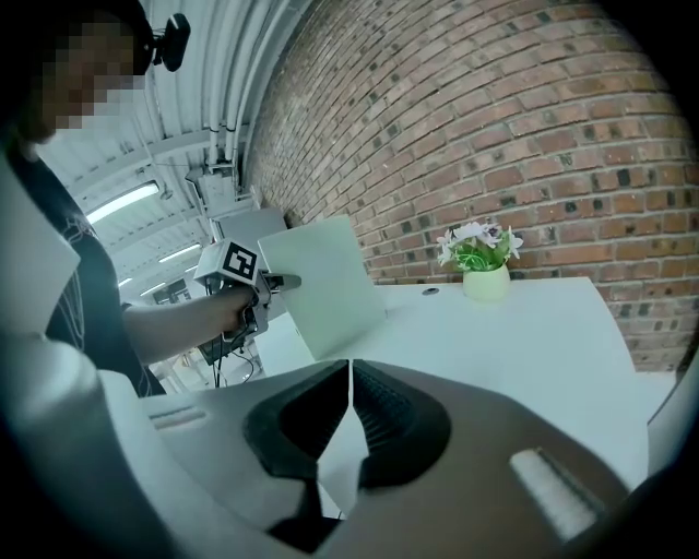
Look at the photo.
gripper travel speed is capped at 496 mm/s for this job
### From the camera's point of view, is the spot @ (322,285) more than 17 centimetres away?
Yes

### How far does point (451,223) lie from the point of view of this shot? A rough figure will do. Don't use digits.
Forty-seven centimetres

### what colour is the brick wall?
reddish brown

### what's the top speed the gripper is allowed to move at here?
496 mm/s

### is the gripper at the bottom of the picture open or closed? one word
closed

### Compare the depth of point (237,371) and point (267,288); which is closer to the camera?
Point (267,288)

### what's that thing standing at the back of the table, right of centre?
it's a small potted plant with pale flowers.

